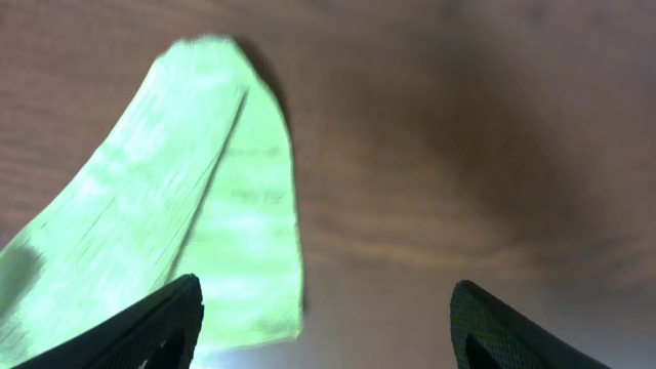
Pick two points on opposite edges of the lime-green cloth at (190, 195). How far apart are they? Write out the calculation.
True size ≈ 19.8 cm
Edge pixels: (47, 206), (292, 188)
Apparent size = √((292 - 47)² + (206 - 188)²) = 246 px
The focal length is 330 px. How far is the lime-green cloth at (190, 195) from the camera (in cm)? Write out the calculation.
Depth = focal length × true size / apparent size = 330 × 19.8 / 246 = 26.6 cm
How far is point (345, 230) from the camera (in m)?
0.29
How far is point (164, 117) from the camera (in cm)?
28.4
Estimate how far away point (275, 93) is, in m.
0.30
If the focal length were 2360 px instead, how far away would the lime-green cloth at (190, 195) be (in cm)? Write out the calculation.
Depth = focal length × true size / apparent size = 2360 × 19.8 / 246 = 190.0 cm
